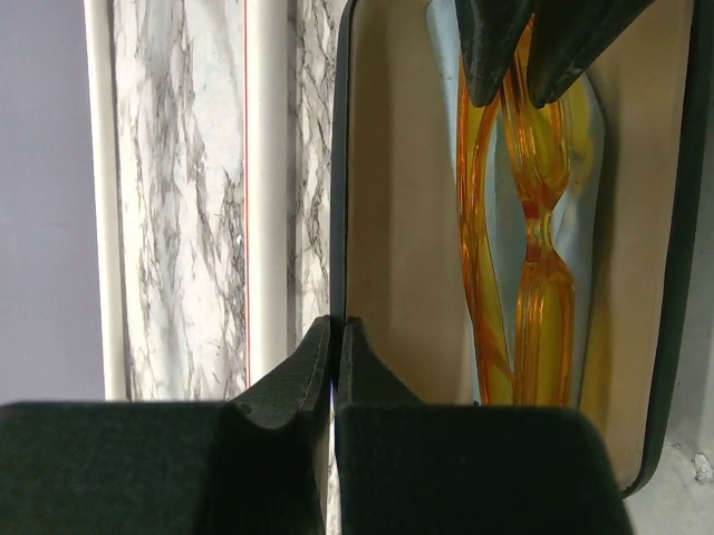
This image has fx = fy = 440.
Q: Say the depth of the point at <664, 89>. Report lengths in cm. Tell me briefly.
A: The z-distance from the camera to the point at <664, 89> is 12.2 cm.
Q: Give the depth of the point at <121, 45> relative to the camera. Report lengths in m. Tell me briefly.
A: From where the picture was taken, the point at <121, 45> is about 0.496 m away.
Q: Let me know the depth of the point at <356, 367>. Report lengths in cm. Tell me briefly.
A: The estimated depth of the point at <356, 367> from the camera is 9.9 cm.
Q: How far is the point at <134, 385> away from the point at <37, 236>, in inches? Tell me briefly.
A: Going straight from the point at <134, 385> to the point at <37, 236> covers 8.4 in.
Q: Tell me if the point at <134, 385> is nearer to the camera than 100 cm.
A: yes
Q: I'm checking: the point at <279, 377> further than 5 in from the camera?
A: no
